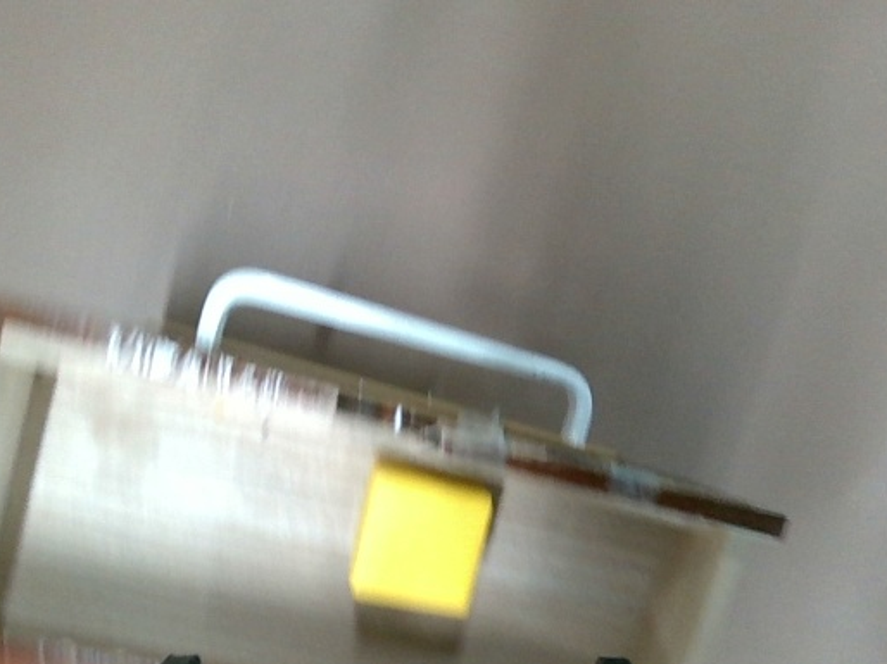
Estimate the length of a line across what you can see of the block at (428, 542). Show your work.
True size: about 5.2 cm
Edges: (358, 528), (482, 554)
Apparent size = sqrt((482 - 358)^2 + (554 - 528)^2) = 127 px
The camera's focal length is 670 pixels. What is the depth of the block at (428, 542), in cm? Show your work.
Depth = focal length * true size / apparent size = 670 * 5.2 / 127 = 27.4 cm
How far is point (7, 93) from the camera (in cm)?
38.0
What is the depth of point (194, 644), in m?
0.309
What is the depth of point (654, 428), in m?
0.448
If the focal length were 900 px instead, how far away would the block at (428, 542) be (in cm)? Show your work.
Depth = focal length * true size / apparent size = 900 * 5.2 / 127 = 36.9 cm
